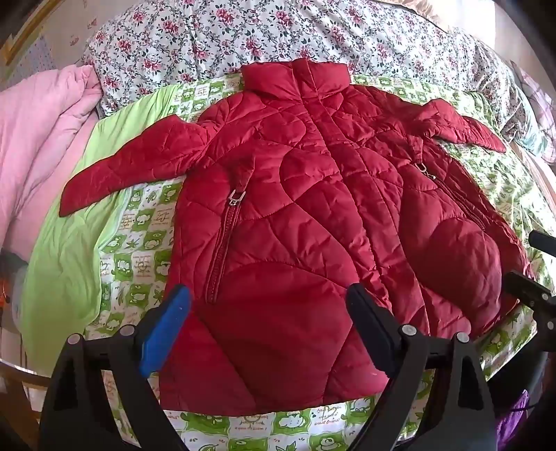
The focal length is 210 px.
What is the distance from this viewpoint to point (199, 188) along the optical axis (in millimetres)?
286

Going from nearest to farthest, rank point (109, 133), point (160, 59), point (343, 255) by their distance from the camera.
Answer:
point (343, 255) → point (160, 59) → point (109, 133)

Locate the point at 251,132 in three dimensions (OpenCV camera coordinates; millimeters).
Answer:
(-29, -167, 350)

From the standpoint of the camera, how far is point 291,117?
37.1 cm

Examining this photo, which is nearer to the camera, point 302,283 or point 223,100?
point 302,283

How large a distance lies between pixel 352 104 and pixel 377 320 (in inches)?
18.65

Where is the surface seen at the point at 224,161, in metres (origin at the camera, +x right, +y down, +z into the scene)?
(-0.068, -0.103, 0.319)

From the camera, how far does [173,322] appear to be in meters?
0.087

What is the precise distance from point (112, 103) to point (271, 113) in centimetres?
53.5

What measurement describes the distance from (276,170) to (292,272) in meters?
0.149

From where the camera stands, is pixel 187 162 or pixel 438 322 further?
pixel 187 162

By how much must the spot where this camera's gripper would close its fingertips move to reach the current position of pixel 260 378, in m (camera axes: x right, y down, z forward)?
(-0.006, 0.087, 0.011)

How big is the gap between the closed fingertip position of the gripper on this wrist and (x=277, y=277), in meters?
0.082

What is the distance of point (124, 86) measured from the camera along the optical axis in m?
0.426

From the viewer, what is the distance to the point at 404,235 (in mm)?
226

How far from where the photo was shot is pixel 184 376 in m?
0.142

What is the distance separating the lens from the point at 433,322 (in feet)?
0.522

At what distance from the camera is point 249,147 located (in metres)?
0.322

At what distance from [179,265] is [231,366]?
0.128m

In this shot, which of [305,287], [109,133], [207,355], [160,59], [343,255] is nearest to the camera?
[207,355]

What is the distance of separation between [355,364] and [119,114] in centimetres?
78.2

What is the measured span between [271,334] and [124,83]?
71.8 centimetres

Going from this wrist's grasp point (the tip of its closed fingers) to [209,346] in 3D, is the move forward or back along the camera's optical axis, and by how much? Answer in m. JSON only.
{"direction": "forward", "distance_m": 0.030}

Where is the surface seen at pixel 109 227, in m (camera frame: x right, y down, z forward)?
(-0.278, 0.001, 0.302)

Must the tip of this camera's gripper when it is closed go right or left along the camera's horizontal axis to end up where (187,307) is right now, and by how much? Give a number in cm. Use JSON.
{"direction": "left", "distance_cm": 4.3}

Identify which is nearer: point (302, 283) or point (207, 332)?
point (207, 332)

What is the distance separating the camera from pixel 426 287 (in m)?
0.185
